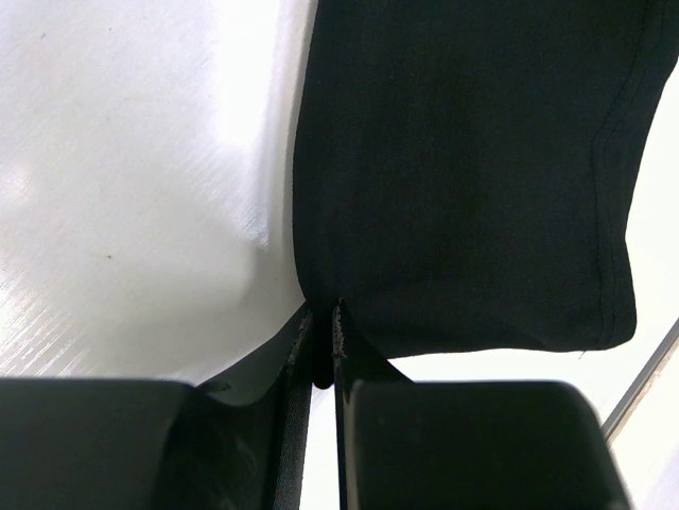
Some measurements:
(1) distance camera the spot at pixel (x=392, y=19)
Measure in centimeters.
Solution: 12.7cm
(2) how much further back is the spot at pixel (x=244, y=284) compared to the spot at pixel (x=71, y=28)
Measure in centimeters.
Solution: 4.1cm
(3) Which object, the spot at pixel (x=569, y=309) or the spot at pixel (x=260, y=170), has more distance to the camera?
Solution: The spot at pixel (x=569, y=309)
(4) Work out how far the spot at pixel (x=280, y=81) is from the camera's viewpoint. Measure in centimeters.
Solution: 11.9cm
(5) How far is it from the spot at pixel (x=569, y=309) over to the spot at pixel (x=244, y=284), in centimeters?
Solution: 15.5cm
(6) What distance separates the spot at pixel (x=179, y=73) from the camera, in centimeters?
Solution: 10.6cm
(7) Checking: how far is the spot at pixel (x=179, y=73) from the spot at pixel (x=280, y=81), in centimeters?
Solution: 2.8cm
